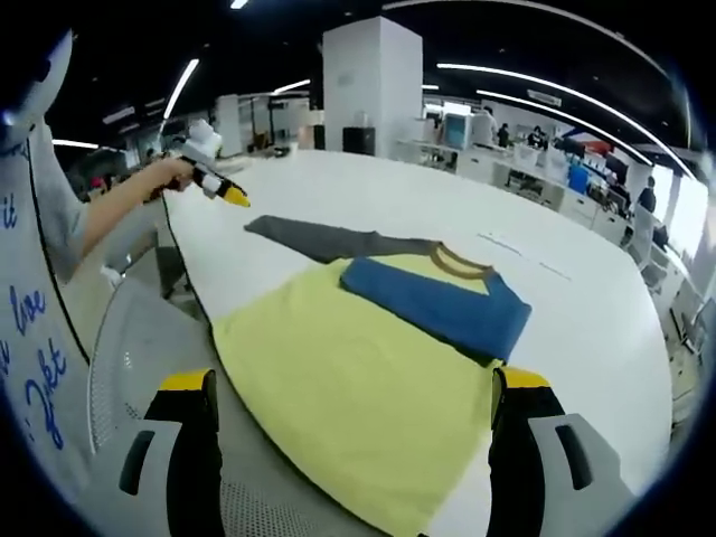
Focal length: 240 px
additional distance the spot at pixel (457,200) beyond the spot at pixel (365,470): 57.0 centimetres
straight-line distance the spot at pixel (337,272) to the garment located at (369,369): 19.1 centimetres
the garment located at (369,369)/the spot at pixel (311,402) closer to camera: The spot at pixel (311,402)
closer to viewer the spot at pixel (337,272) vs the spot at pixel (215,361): The spot at pixel (215,361)
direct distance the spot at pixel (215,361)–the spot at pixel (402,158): 329.4 centimetres
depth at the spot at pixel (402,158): 297.6 centimetres
